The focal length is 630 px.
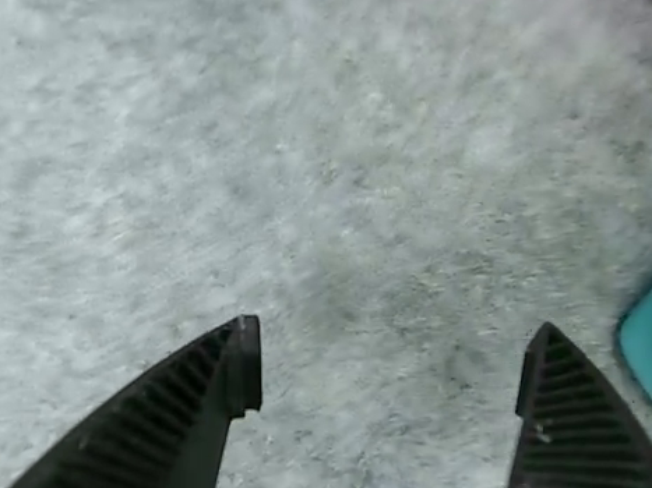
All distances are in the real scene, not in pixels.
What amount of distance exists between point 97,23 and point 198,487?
0.091 metres

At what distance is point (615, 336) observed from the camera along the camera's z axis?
15.5cm

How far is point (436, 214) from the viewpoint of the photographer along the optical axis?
143 mm

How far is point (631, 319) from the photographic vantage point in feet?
0.490

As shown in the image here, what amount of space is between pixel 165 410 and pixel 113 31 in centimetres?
7.7

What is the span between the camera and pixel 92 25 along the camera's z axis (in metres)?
0.126

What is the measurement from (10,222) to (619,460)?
0.127 m

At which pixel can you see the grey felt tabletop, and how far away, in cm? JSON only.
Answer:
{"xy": [130, 99], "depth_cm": 13.2}

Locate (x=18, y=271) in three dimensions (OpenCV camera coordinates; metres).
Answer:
(-0.072, 0.006, 0.145)

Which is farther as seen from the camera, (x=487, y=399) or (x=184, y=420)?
(x=487, y=399)

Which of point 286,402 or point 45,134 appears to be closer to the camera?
point 45,134

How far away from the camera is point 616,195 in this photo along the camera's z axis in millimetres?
143

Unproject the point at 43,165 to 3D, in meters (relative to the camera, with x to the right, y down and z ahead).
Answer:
(-0.062, -0.017, 0.136)

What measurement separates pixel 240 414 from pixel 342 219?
0.158ft

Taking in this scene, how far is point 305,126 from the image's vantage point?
5.31 inches

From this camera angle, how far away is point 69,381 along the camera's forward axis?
0.156 meters

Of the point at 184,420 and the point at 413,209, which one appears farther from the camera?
the point at 413,209

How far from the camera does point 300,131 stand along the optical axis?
0.135 m
